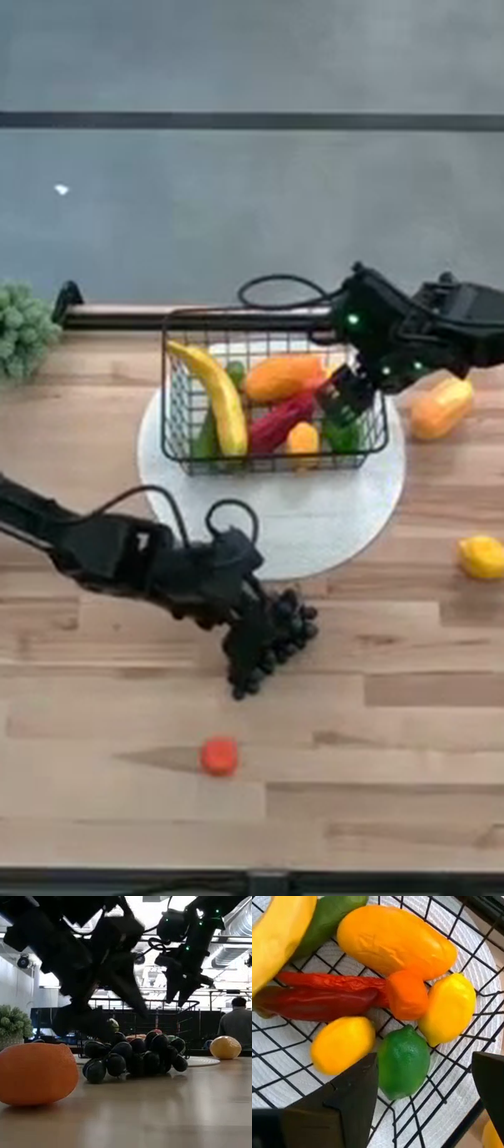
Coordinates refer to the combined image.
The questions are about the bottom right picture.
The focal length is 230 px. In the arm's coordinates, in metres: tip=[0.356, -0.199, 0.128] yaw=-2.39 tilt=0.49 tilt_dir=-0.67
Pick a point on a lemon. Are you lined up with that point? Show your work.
Lemon: pixel (449, 1007)
Spot straight below the gripper: (425, 1057)
Error right in the image ≈ 0.021 m
Error up in the image ≈ 0.045 m
Image right, in the arm's axes = (cos(yaw), sin(yaw)) = (cos(-2.39), sin(-2.39)) = (-0.731, -0.683)
Image up, in the arm's axes = (-sin(yaw), cos(yaw)) = (0.683, -0.731)
Move = error right × image right + error up × image up = 0.021 × (-0.731, -0.683) + 0.045 × (0.683, -0.731) = (0.015, -0.047) m
Target = tip + move = (0.356, -0.199) + (0.015, -0.047) = (0.371, -0.246) m
Distance to move = √(0.015² + (-0.047)²) = 0.049 m
Lined up (within 0.02 m)? 0.049 ≥ 0.02, so no
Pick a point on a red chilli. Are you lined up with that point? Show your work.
Red chilli: pixel (317, 1001)
Spot straight below the gripper: (425, 1057)
Error right in the image ≈ -0.100 m
Error up in the image ≈ 0.051 m
Image right, in the arm's axes = (cos(yaw), sin(yaw)) = (cos(-2.39), sin(-2.39)) = (-0.731, -0.683)
Image up, in the arm's axes = (-sin(yaw), cos(yaw)) = (0.683, -0.731)
Move = error right × image right + error up × image up = -0.100 × (-0.731, -0.683) + 0.051 × (0.683, -0.731) = (0.108, 0.031) m
Target = tip + move = (0.356, -0.199) + (0.108, 0.031) = (0.464, -0.168) m
Distance to move = √(0.108² + 0.031²) = 0.112 m
Lined up (within 0.02 m)? 0.112 ≥ 0.02, so no
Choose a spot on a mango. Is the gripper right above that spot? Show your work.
Mango: pixel (395, 941)
Spot straight below the gripper: (425, 1057)
Error right in the image ≈ -0.025 m
Error up in the image ≈ 0.100 m
Image right, in the arm's axes = (cos(yaw), sin(yaw)) = (cos(-2.39), sin(-2.39)) = (-0.731, -0.683)
Image up, in the arm's axes = (-sin(yaw), cos(yaw)) = (0.683, -0.731)
Move = error right × image right + error up × image up = -0.025 × (-0.731, -0.683) + 0.100 × (0.683, -0.731) = (0.087, -0.056) m
Target = tip + move = (0.356, -0.199) + (0.087, -0.056) = (0.443, -0.255) m
Distance to move = √(0.087² + (-0.056)²) = 0.103 m
Lined up (within 0.02 m)? 0.103 ≥ 0.02, so no
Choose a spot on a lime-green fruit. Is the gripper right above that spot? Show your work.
Lime-green fruit: pixel (402, 1060)
Spot straight below the gripper: (425, 1057)
Error right in the image ≈ -0.019 m
Error up in the image ≈ -0.003 m
Image right, in the arm's axes = (cos(yaw), sin(yaw)) = (cos(-2.39), sin(-2.39)) = (-0.731, -0.683)
Image up, in the arm's axes = (-sin(yaw), cos(yaw)) = (0.683, -0.731)
Move = error right × image right + error up × image up = -0.019 × (-0.731, -0.683) + (-0.003) × (0.683, -0.731) = (0.012, 0.015) m
Target = tip + move = (0.356, -0.199) + (0.012, 0.015) = (0.368, -0.184) m
Distance to move = √(0.012² + 0.015²) = 0.019 m
Lined up (within 0.02 m)? 0.019 < 0.02, so yes
